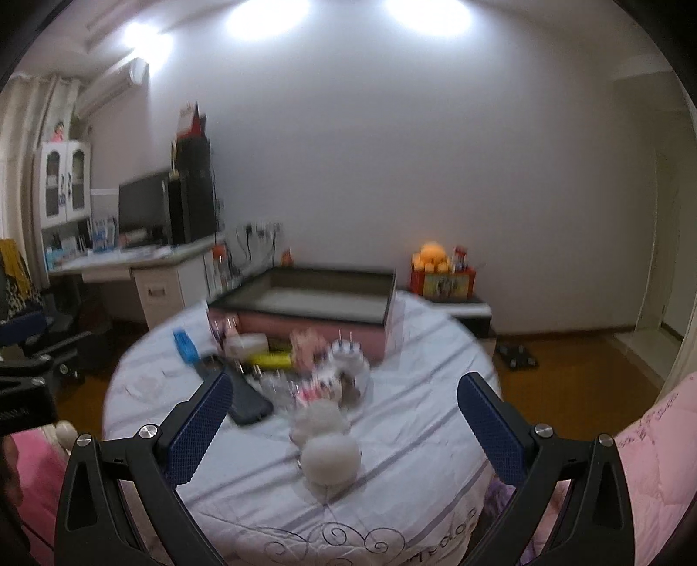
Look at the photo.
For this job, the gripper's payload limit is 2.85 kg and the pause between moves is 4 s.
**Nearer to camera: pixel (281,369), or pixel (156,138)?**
pixel (281,369)

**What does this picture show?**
It shows a gripper's open fingers in front of a cluttered table in a home, with a plain pale wall behind it.

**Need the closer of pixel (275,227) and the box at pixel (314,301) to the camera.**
the box at pixel (314,301)

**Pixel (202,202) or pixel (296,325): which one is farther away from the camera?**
pixel (202,202)

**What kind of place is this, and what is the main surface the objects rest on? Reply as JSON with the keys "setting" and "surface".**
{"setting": "room in a home", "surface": "table with a white patterned cover"}

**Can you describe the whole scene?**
A table with a white patterned cover holds an open box and a jumble of small items, with two pale rounded objects near the front. Behind it are a plain wall, a desk with a dark monitor on the left and a wooden floor on the right. Bright ceiling lights shine from above, and dark gripper fingers reach in from the bottom.

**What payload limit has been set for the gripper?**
The gripper's payload limit is 2.85 kg.

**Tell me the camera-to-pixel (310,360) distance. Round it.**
~30 cm

